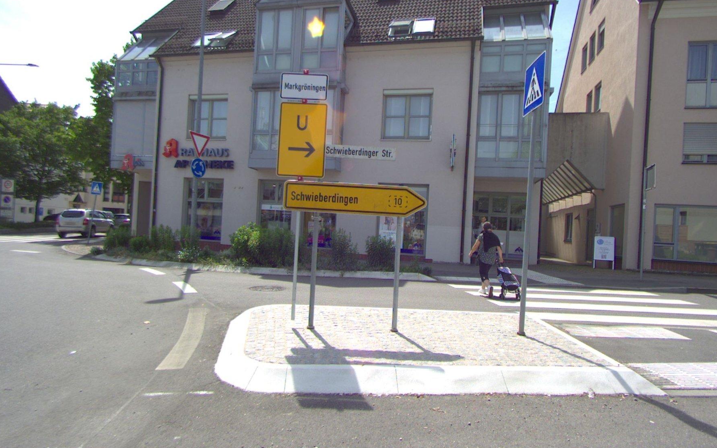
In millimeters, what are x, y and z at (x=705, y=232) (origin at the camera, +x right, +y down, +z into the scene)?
(11968, 267, 13776)

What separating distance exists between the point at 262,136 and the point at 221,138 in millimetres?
2114

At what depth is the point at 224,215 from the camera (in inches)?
625

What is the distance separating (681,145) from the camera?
45.7 ft

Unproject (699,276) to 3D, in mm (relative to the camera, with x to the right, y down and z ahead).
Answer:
(9708, 1431, 11348)

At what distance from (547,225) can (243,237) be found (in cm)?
2049

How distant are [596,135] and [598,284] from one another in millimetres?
9271

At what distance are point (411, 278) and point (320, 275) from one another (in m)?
2.29

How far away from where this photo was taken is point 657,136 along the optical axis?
1405 centimetres

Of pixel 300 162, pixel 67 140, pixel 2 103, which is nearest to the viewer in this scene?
pixel 300 162

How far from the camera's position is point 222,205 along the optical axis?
1585 centimetres

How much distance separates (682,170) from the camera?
13873 mm

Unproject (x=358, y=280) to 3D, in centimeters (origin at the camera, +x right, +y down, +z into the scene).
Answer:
(-1, 131, 965)

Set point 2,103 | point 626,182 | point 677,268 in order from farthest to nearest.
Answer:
point 2,103 > point 626,182 > point 677,268

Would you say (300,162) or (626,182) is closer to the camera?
(300,162)

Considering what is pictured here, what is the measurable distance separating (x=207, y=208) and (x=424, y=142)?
912cm

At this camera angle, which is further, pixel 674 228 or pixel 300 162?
pixel 674 228

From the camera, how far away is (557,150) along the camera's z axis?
16.9 metres

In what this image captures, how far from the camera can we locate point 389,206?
15.8ft

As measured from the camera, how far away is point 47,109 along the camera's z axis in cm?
2933

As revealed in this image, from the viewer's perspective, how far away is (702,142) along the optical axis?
13.8m

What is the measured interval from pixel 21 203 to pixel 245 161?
3366 centimetres
